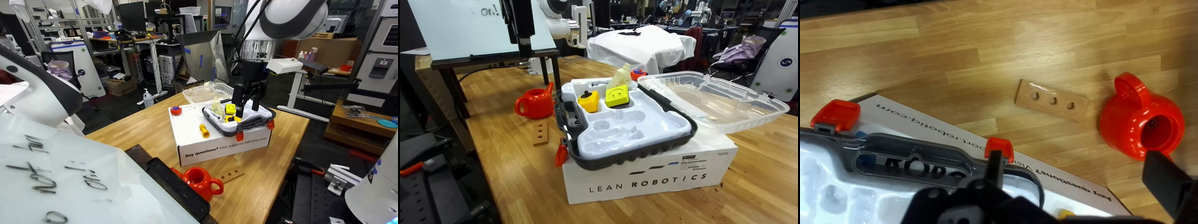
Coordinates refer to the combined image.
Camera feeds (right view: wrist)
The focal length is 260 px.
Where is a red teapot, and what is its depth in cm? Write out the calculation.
Position in the image: (1132, 122)
Opposite edges: (1108, 101), (1176, 147)
Size in the image = sqrt((1176 - 1108)**2 + (147 - 101)**2) = 82 px
Actual size ~ 12.0 cm
Depth = focal length * actual size / size in the image = 260 * 12.0 / 82 = 38.0 cm
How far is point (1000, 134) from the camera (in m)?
0.418
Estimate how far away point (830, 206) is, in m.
0.252
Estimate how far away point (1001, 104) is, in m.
0.404
